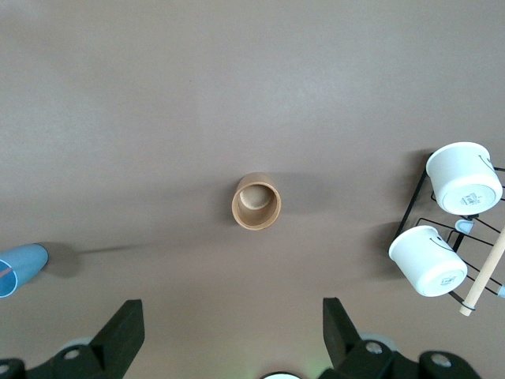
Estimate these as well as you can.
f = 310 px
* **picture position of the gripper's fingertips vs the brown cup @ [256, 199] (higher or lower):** lower
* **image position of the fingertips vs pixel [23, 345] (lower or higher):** higher
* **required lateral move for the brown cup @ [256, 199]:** right
